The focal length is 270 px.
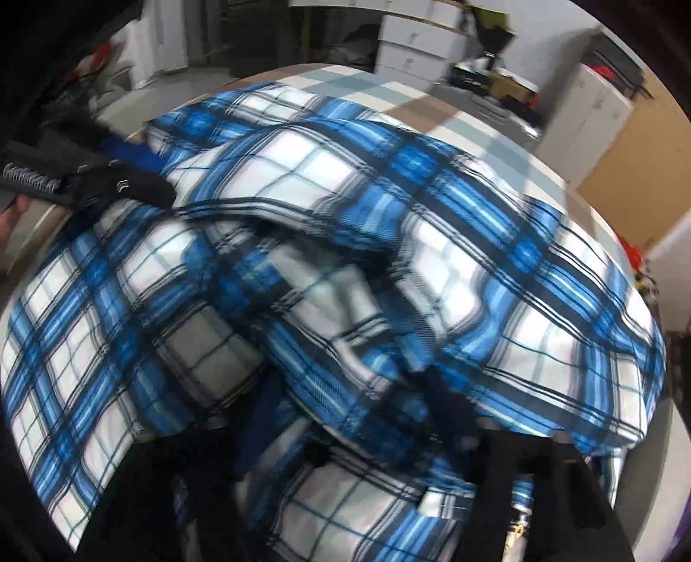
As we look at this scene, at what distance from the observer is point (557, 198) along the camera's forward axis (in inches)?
9.75

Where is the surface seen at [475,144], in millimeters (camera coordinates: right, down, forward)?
(146, -187, 260)

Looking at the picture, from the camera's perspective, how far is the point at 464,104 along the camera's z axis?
29.02 inches

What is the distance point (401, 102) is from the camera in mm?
288

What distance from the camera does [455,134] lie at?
0.860ft

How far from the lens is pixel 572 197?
26.3 centimetres

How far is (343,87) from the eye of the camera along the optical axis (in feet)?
0.96

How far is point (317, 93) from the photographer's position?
27.3 cm

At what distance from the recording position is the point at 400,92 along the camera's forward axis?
0.31m

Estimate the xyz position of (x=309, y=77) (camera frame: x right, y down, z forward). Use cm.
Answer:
(-7.2, -34.6, 30.4)

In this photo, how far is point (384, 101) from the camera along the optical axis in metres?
0.28
